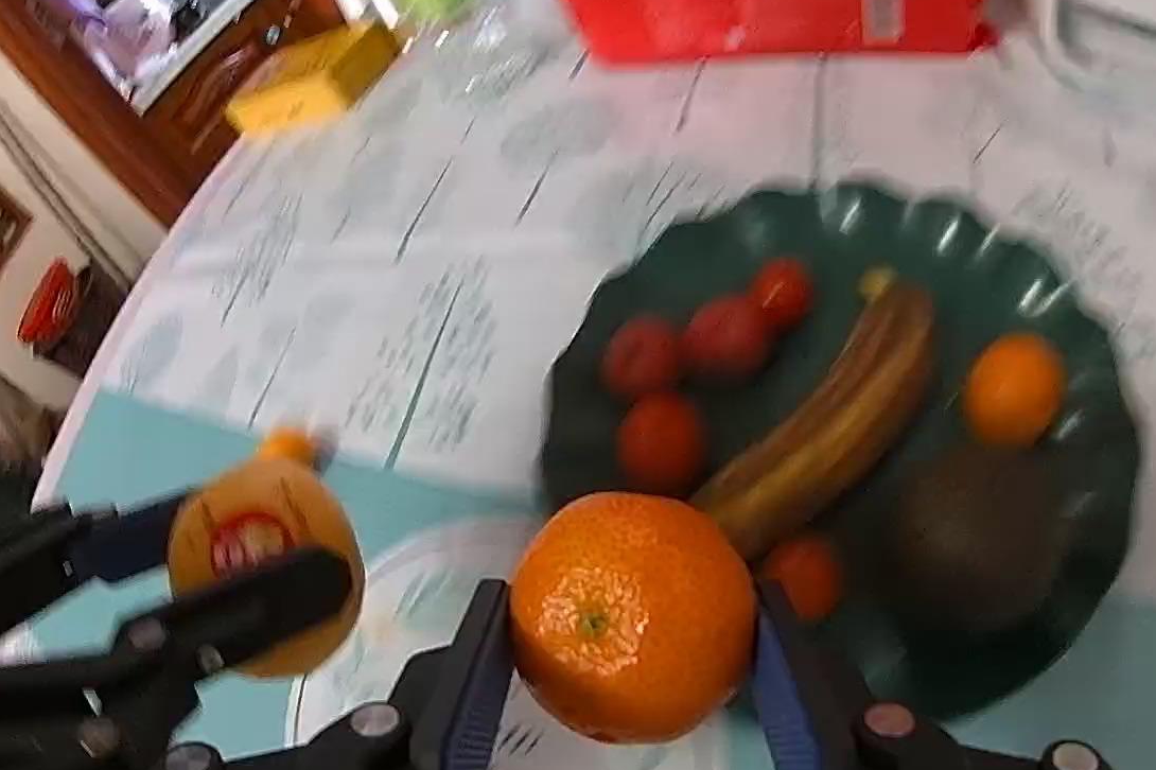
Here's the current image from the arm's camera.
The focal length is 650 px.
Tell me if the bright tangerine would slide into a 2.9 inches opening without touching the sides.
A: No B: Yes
B
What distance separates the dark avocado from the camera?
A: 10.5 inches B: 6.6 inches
B
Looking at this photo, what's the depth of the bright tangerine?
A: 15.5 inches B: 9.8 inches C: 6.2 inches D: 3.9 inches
D
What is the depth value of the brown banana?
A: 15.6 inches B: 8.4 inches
B
